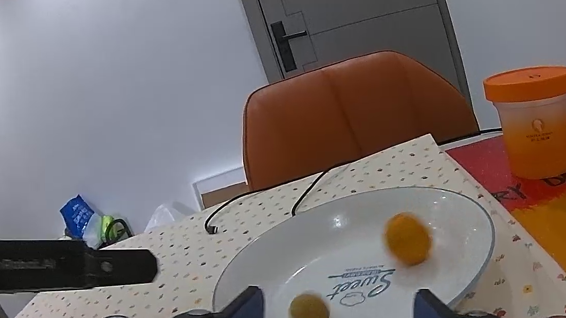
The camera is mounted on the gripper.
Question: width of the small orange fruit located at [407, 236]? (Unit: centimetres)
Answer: 4.1 centimetres

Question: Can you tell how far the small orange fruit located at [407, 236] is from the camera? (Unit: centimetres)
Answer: 28.0 centimetres

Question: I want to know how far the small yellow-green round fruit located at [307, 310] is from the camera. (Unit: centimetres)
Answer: 24.0 centimetres

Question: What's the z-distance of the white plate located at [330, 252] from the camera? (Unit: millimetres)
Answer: 340 millimetres

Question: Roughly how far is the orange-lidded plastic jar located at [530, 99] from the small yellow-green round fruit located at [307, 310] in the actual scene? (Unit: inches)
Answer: 11.0 inches

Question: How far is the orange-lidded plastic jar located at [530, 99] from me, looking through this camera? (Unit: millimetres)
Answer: 328 millimetres

